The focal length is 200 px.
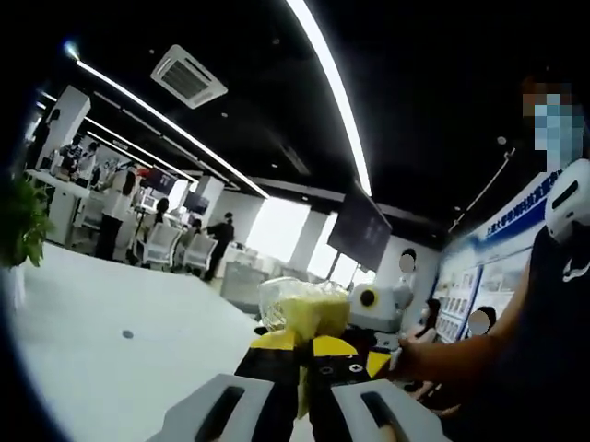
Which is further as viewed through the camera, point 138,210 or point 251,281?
point 138,210

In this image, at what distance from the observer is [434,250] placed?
334.1 cm

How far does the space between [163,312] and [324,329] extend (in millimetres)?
731

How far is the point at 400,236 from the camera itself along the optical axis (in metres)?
3.73

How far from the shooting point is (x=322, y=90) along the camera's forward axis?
1584 mm

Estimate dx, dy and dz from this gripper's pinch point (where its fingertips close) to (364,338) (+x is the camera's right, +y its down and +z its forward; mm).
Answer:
(91, 98, 129)

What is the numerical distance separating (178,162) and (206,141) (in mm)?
2464

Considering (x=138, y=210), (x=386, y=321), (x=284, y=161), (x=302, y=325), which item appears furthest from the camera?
(x=284, y=161)

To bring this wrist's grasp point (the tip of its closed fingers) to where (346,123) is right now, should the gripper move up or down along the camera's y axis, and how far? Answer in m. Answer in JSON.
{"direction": "up", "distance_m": 1.104}

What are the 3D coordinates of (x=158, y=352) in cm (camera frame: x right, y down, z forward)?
(-40.6, 31.5, 35.3)

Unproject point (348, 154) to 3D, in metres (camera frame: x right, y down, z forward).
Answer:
(0.641, -1.225, 2.611)

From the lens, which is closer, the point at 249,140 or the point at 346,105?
the point at 346,105

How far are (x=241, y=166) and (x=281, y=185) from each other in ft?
3.60

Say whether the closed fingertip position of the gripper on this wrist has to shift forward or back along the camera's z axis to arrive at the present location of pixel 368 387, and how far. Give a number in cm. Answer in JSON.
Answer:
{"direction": "back", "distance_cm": 7.1}

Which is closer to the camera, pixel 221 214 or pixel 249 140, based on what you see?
pixel 249 140

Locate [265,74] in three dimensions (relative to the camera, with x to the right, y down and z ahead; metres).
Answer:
(-0.405, -1.709, 1.461)

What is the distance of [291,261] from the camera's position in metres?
4.59

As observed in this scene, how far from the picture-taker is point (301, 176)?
3.80 m

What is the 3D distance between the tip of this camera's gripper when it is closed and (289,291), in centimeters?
1.7

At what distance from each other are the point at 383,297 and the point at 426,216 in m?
3.37

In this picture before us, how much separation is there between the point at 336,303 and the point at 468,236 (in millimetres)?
3126

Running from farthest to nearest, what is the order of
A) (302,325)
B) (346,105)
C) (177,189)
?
1. (177,189)
2. (346,105)
3. (302,325)

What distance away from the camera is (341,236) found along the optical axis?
2.928 ft

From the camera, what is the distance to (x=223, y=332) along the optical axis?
2.184ft

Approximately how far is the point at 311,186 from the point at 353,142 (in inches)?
88.52

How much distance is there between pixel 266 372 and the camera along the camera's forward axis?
0.216ft

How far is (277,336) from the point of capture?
0.333 feet
